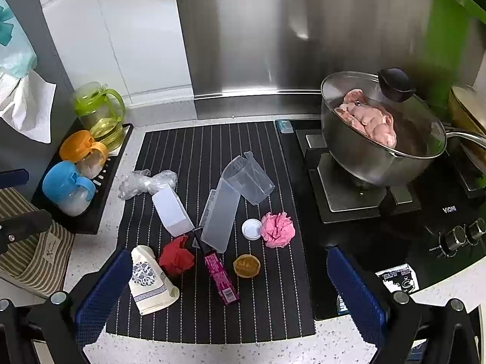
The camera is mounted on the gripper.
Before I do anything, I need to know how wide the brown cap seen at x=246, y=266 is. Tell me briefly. About 4.0 cm, judging by the image.
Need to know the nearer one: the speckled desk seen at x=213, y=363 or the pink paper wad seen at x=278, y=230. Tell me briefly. It looks like the speckled desk is nearer.
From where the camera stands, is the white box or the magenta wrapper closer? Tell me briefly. The magenta wrapper.
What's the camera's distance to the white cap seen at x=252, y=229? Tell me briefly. That's 35.1 cm.
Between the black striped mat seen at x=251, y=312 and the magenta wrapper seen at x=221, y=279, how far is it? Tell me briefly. That's roughly 6.4 cm.
